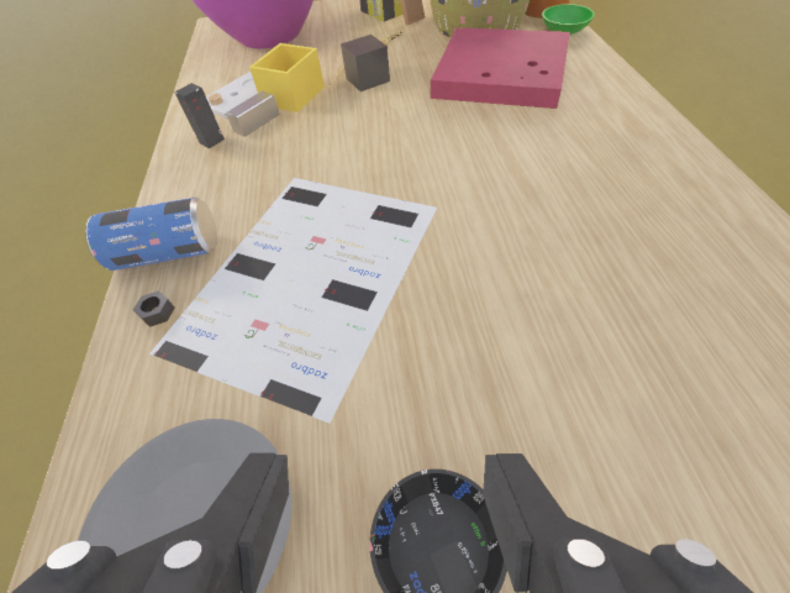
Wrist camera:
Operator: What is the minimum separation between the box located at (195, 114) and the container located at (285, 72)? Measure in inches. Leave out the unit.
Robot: 4
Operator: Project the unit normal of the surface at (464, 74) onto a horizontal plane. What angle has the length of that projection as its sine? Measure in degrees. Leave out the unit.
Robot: 0
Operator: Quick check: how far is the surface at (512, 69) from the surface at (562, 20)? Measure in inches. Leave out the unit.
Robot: 10
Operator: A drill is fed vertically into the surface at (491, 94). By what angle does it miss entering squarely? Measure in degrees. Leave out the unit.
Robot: 90
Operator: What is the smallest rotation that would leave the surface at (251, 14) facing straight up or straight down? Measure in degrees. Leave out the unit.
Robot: 64
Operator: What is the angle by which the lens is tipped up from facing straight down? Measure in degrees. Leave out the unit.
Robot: 37
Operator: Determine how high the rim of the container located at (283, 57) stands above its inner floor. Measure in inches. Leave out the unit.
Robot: 2
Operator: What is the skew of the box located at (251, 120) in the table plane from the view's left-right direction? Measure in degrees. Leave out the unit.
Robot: 52
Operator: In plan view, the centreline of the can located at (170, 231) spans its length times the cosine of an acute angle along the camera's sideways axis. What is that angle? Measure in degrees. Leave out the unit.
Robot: 10
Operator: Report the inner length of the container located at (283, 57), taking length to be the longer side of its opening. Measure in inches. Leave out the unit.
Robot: 3
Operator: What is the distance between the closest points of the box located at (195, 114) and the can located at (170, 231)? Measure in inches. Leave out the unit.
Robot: 7
